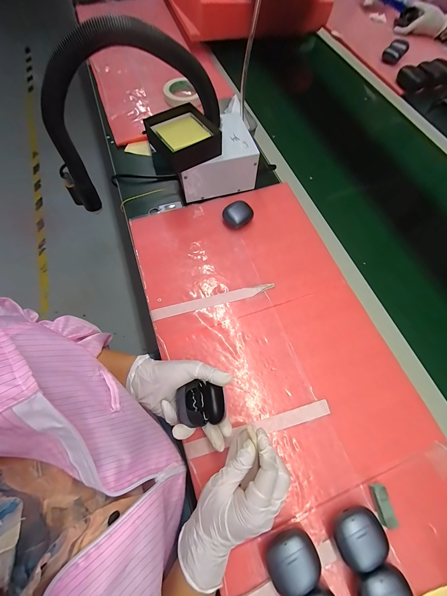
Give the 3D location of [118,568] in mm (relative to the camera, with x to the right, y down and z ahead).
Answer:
(-88, 227, 205)

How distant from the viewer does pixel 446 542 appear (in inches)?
11.57

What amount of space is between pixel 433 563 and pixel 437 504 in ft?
0.196

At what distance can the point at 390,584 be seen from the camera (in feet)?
0.848

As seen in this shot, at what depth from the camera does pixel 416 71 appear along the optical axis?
0.720m

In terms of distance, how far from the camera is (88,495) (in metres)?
0.215

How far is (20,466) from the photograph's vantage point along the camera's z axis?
0.185 meters

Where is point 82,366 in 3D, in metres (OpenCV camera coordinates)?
(-0.140, 0.068, 0.243)

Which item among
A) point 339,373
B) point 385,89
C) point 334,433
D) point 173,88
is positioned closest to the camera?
point 334,433

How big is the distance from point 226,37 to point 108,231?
124.7 cm

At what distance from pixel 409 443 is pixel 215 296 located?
351 mm

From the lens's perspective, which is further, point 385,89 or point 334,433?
point 385,89

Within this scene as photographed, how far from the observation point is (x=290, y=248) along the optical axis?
18.63 inches

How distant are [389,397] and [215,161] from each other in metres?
0.488

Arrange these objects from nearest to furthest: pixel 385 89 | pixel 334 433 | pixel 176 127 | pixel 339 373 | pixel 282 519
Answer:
1. pixel 282 519
2. pixel 334 433
3. pixel 339 373
4. pixel 176 127
5. pixel 385 89

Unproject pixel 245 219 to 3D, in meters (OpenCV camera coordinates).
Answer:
(0.044, -0.156, 0.483)

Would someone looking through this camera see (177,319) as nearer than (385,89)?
Yes

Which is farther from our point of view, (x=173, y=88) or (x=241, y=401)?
(x=173, y=88)

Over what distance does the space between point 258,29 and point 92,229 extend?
141.1cm

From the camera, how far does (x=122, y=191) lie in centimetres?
60.0

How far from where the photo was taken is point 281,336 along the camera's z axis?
15.67 inches

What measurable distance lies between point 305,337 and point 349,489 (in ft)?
0.664

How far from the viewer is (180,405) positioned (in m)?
0.301
